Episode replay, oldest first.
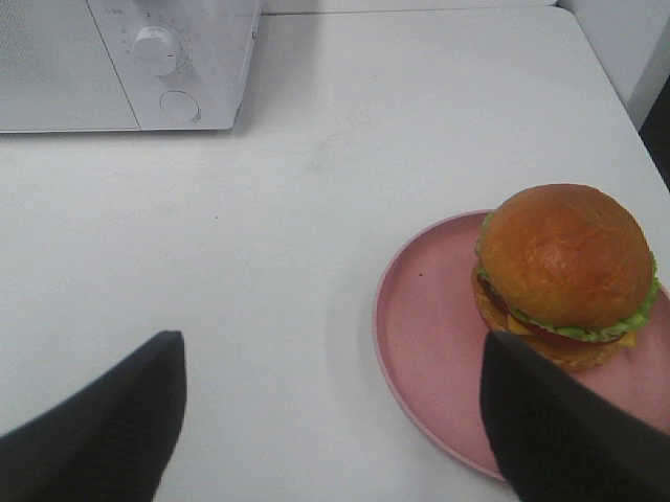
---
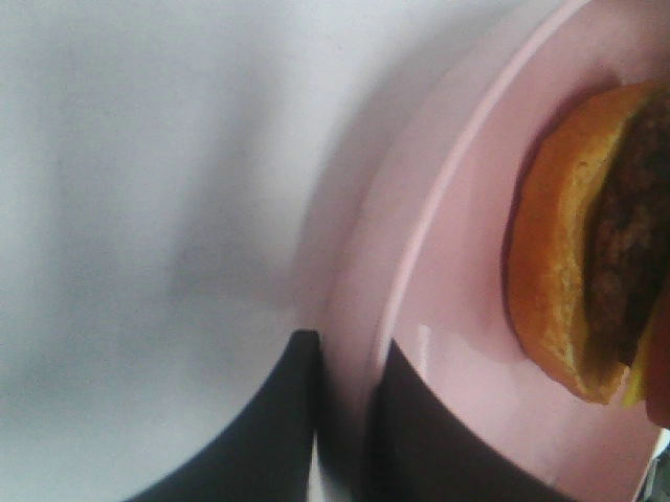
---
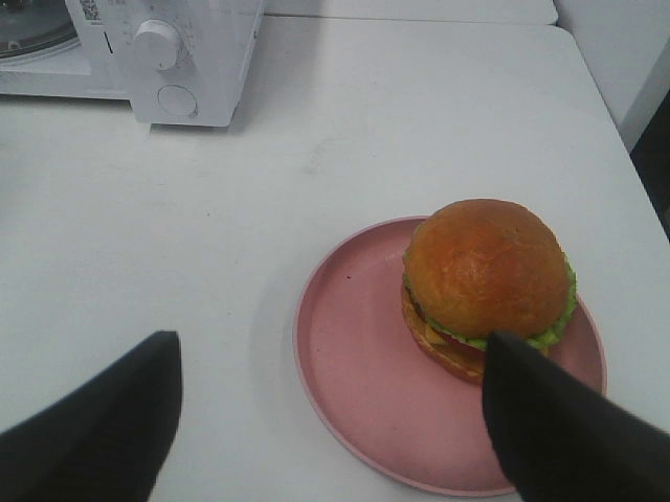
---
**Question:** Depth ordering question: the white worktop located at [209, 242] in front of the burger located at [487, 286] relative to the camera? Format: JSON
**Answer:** {"estimate": false}

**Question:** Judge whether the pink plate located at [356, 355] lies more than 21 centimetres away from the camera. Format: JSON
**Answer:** {"estimate": true}

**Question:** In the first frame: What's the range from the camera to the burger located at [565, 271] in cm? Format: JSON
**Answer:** {"estimate_cm": 31.1}

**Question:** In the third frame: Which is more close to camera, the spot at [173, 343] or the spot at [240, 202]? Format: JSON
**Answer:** {"estimate": "spot at [173, 343]"}

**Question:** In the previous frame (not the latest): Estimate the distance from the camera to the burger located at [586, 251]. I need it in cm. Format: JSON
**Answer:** {"estimate_cm": 14.0}

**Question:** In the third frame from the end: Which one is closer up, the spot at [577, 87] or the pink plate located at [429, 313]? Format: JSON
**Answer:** {"estimate": "pink plate located at [429, 313]"}

